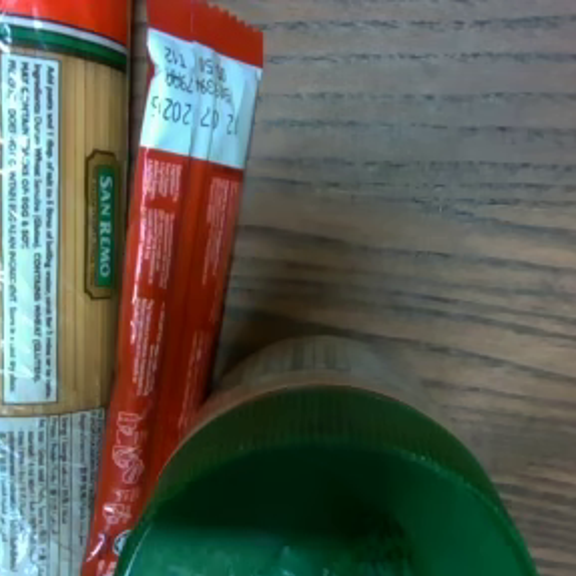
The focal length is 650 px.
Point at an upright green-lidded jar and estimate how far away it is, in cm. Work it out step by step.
Location: (328, 542)
Opposite edges: (133, 530), (516, 530)
Size in pixels = 516 - 133 = 383 px
Physical size ≈ 5.5 cm
Distance = focal length * physical size / size in pixels = 650 * 5.5 / 383 = 9.3 cm
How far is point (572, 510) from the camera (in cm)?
17.6
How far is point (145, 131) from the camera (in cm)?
14.2
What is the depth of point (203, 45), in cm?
14.4
